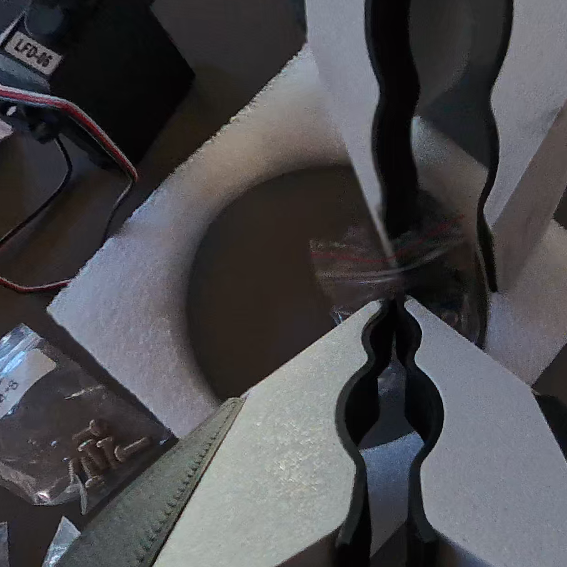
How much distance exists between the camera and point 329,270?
0.519 ft

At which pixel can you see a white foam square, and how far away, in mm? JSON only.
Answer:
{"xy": [134, 301], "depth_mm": 164}

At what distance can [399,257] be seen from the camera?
0.491 feet

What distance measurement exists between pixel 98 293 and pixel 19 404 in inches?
1.54

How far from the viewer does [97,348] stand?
0.17 metres

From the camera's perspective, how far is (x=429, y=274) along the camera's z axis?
0.15 meters

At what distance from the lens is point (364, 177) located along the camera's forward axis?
0.443 ft

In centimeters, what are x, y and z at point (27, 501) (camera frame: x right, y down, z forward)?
(-7.3, 6.7, 16.5)

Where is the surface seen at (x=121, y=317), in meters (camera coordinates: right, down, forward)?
(-0.045, 0.012, 0.164)

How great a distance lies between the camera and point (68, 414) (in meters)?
0.17

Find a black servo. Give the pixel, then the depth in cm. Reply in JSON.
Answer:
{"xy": [89, 54], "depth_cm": 15.7}

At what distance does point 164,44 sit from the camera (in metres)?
0.17

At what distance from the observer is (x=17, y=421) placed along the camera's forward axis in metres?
0.16
